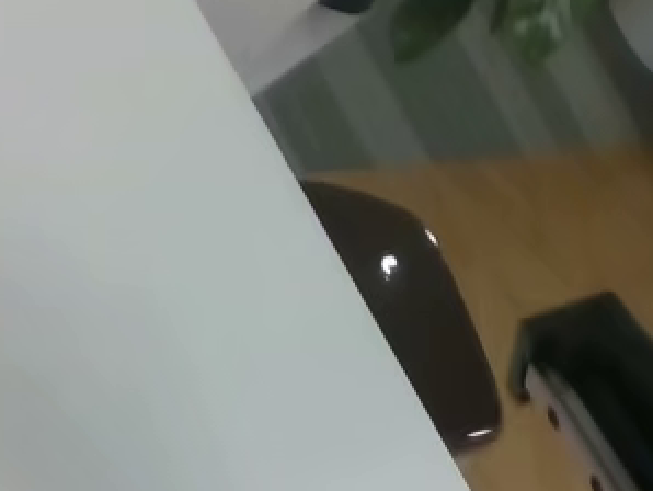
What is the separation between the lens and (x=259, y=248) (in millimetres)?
638

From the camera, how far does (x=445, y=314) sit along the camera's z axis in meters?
1.31

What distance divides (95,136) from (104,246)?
0.06 metres

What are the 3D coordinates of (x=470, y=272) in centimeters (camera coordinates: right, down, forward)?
(27.8, 5.2, 256.4)

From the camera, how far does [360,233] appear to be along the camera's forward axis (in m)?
1.27

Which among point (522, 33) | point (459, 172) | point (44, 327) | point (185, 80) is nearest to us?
point (44, 327)

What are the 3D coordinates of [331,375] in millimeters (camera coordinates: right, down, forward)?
(2, 62, 628)

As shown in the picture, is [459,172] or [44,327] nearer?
[44,327]

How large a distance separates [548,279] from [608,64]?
112.0 centimetres

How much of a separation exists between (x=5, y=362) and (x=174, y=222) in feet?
0.44

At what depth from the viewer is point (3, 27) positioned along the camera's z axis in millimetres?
582

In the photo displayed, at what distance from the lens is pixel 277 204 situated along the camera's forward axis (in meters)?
0.67

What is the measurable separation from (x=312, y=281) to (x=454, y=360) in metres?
0.64

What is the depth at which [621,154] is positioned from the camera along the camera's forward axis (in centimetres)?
345.4

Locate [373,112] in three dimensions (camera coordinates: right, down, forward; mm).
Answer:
(92, -256, 2592)

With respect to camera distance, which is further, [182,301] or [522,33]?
[522,33]

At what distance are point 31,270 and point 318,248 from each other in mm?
187

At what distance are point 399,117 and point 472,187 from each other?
0.713 feet

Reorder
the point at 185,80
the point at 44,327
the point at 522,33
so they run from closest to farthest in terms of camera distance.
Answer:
the point at 44,327 < the point at 185,80 < the point at 522,33

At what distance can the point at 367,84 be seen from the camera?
2639 mm

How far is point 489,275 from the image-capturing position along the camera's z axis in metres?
2.61

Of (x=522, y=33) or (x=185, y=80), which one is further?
(x=522, y=33)

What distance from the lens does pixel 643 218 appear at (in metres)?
3.34
